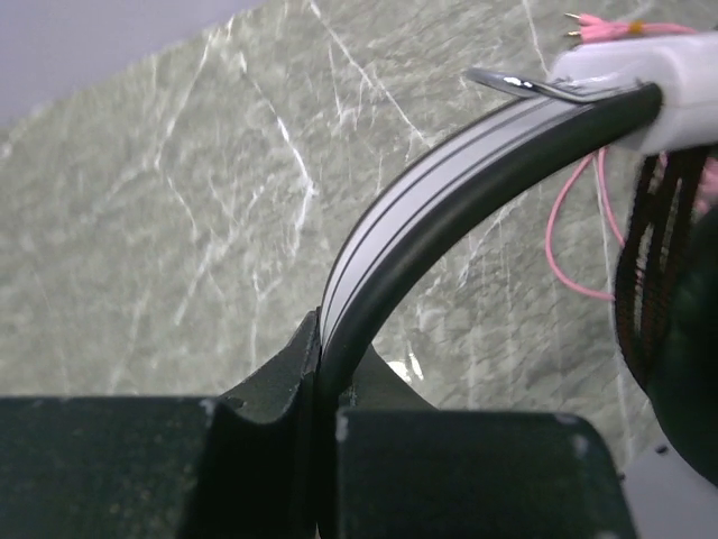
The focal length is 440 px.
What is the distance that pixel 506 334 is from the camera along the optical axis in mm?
343

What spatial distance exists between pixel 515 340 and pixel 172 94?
1.467 feet

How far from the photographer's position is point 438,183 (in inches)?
3.40

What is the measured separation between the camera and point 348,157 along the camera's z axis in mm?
421

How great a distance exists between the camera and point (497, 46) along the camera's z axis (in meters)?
0.423

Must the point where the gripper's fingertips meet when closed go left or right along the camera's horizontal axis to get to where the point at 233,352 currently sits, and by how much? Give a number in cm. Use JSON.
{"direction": "left", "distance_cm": 10.3}

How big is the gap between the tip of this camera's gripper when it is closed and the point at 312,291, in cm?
24.1

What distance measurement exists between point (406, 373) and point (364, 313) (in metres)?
0.278

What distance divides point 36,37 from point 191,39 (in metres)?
0.159

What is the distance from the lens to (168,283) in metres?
0.422

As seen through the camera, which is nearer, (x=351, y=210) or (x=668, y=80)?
(x=668, y=80)

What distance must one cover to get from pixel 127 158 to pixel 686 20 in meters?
0.564

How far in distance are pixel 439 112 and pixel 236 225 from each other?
0.727 ft

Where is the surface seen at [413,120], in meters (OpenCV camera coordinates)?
(0.053, -0.144, 0.418)

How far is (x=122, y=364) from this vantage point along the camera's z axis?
0.406 metres

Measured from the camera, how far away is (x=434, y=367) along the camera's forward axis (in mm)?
347

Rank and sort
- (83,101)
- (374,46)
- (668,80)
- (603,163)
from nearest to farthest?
(668,80) < (603,163) < (374,46) < (83,101)

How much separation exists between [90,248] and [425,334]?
14.03 inches

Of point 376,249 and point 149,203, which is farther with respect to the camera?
point 149,203

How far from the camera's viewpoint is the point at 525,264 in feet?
1.166

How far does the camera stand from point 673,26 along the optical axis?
39.0cm

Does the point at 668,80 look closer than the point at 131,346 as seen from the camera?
Yes

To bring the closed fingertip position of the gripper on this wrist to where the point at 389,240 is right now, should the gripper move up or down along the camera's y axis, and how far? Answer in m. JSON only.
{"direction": "up", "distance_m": 0.024}

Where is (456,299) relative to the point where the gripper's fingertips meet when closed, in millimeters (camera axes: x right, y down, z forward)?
(86, 4, 210)

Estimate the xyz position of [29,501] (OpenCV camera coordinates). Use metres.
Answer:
(-0.022, 0.015, 0.029)

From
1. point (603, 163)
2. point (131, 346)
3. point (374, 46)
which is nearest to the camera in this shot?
point (603, 163)

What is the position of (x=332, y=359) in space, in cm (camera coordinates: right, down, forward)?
(-0.5, 1.8, 8.8)
